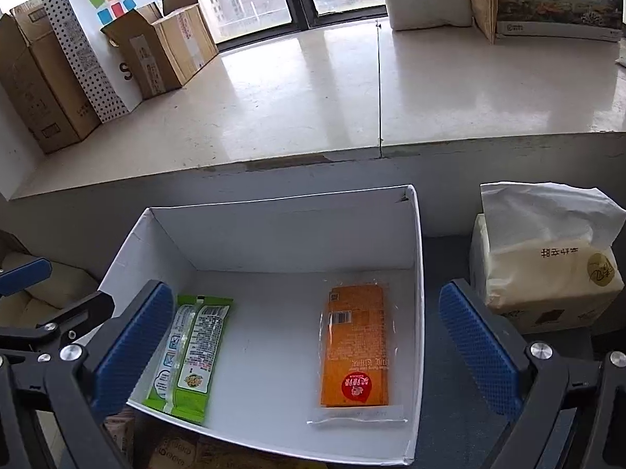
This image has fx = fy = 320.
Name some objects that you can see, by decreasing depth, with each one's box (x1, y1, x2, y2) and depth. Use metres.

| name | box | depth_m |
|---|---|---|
| white open box | [100, 186, 424, 465] | 0.348 |
| green snack packet | [143, 295, 201, 414] | 0.285 |
| green snack packet | [170, 297, 233, 424] | 0.262 |
| orange snack packet | [321, 284, 388, 407] | 0.248 |

